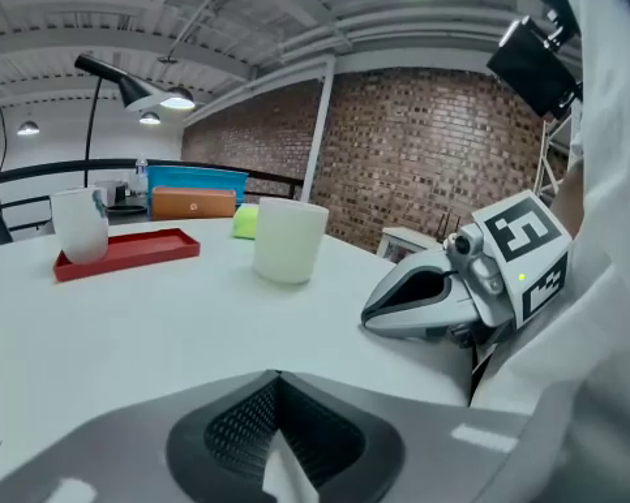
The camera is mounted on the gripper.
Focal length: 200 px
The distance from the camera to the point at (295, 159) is 261 cm.
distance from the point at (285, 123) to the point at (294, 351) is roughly 320 cm
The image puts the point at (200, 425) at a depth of 4 cm.
